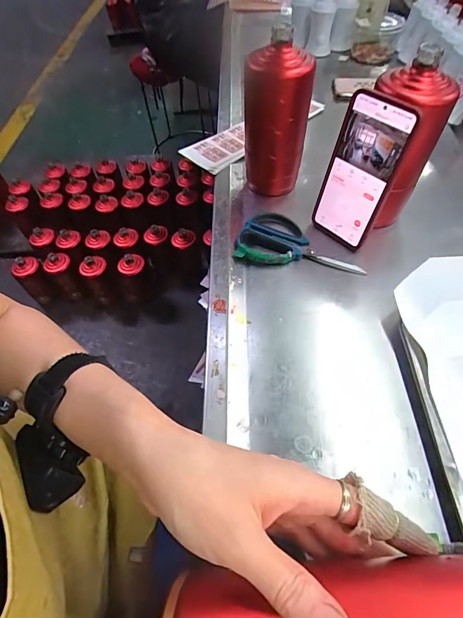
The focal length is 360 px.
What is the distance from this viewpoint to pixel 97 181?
128.4 centimetres

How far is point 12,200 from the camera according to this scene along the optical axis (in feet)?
4.107

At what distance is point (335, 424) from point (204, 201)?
992 mm

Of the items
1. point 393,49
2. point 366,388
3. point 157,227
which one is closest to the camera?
point 366,388

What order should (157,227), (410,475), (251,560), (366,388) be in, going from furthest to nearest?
(157,227) > (366,388) > (410,475) > (251,560)

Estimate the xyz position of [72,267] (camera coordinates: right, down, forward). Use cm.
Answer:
(-50.3, -13.2, 114.0)

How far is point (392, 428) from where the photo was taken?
337mm

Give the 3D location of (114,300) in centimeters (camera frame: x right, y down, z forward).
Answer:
(-36.4, -2.5, 111.5)

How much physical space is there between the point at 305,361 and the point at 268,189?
0.930 feet

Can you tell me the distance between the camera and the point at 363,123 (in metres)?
0.399

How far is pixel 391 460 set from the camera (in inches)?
12.64

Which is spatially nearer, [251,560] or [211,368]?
[251,560]

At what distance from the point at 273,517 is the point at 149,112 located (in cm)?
201.7

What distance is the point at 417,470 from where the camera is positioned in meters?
0.315

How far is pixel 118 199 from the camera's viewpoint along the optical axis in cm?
121.3

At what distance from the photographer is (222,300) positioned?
420 millimetres

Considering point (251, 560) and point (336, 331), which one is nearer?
point (251, 560)

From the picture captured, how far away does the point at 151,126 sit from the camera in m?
1.843

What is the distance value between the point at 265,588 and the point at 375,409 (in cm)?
22.3

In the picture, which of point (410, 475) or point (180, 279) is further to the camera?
point (180, 279)

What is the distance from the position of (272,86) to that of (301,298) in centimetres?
25.5

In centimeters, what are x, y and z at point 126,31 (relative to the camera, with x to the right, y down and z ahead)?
(-65.3, -173.1, 224.0)

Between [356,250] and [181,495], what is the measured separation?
383 millimetres
